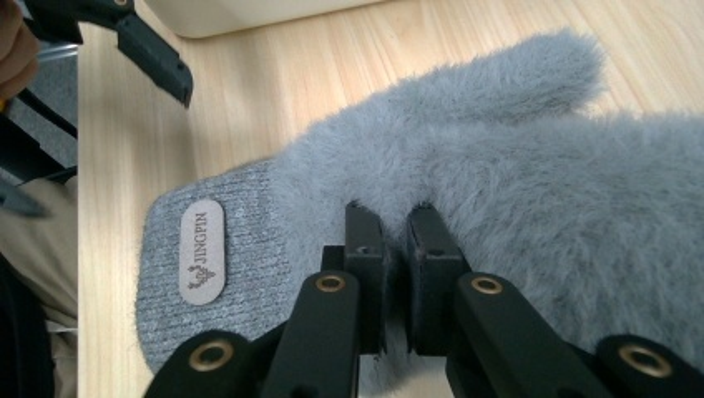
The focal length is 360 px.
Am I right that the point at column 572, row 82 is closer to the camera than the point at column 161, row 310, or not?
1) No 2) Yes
2
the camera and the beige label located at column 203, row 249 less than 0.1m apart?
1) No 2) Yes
1
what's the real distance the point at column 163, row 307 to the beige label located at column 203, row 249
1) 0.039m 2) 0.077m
1
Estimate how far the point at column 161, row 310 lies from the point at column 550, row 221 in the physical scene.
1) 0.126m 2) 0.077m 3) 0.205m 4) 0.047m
3
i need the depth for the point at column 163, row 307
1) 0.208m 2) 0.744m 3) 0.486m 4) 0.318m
1
